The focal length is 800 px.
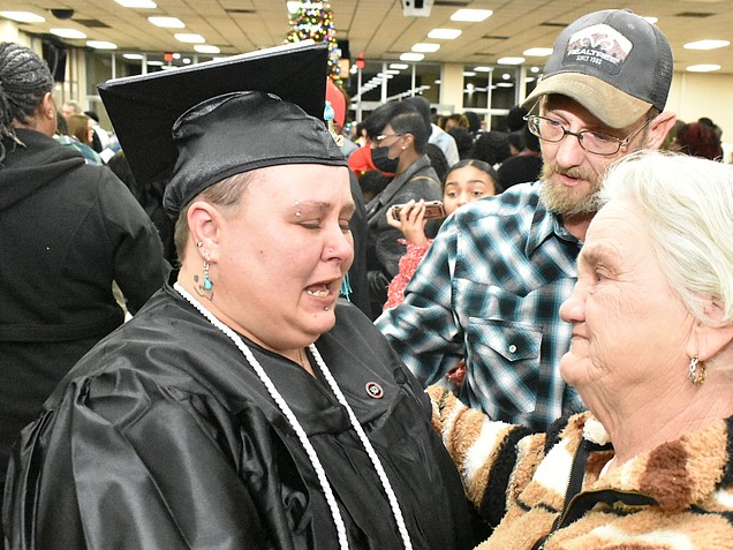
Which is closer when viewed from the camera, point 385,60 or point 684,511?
point 684,511

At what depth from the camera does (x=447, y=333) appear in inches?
71.8

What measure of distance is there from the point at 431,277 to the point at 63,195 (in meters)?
1.32

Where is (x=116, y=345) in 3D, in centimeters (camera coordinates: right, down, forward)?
(-37, 10, 119)

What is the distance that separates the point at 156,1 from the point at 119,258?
1182 cm

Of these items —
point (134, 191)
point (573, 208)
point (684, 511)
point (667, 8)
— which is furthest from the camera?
point (667, 8)

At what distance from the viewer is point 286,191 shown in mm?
1266

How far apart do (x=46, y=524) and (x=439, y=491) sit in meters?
0.66

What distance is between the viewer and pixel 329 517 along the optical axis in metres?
1.17

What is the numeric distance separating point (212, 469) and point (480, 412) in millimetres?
687

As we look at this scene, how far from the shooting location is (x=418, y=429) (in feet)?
4.82

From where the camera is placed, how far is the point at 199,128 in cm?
134

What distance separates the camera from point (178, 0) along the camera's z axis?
13.1 meters

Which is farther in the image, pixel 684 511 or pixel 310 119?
pixel 310 119

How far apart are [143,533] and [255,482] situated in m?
0.17

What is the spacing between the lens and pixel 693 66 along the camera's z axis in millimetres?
19685

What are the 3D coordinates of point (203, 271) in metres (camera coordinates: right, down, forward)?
(-0.26, -0.01, 1.31)

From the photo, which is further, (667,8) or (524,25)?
(524,25)

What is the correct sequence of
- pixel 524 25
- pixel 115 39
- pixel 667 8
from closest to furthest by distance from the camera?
pixel 667 8, pixel 524 25, pixel 115 39

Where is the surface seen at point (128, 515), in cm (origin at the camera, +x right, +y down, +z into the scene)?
(-30, 31, 103)

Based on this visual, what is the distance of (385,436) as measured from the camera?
1385mm

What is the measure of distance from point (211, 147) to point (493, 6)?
480 inches

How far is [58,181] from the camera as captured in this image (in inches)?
101
